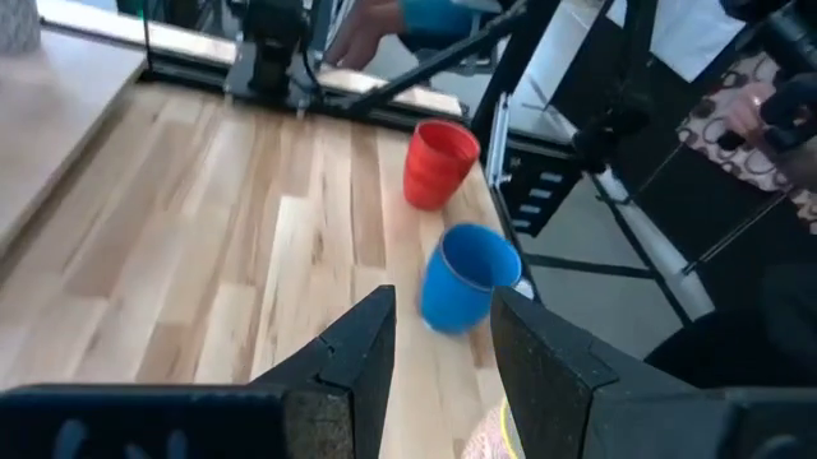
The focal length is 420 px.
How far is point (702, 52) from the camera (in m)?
2.088
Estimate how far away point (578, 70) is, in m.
2.929
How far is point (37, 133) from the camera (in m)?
0.415
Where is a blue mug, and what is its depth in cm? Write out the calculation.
Position in the image: (475, 263)
Opposite edges: (423, 317), (500, 237)
Size in pixels = sqrt((500 - 423)**2 + (317 - 237)**2) = 111 px
Physical size ~ 12.0 cm
Distance from the camera = focal length * physical size / size in pixels = 420 * 12.0 / 111 = 45.4 cm
